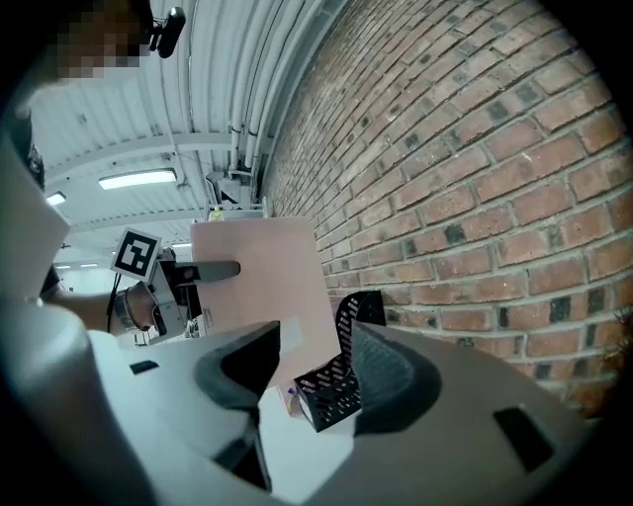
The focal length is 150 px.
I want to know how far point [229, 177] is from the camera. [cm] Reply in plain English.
Seen from the camera, point [229, 177] lies at a depth of 169.9 centimetres.
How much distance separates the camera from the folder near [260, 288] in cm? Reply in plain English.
The folder near [260, 288] appears at a camera distance of 25.2 centimetres.
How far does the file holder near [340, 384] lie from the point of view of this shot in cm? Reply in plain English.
The file holder near [340, 384] sits 27.3 centimetres from the camera.
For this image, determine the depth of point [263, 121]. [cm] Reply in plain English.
The distance from the camera to point [263, 121] is 101.0 centimetres.
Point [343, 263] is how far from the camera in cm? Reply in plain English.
The z-distance from the camera to point [343, 263] is 55.1 centimetres.
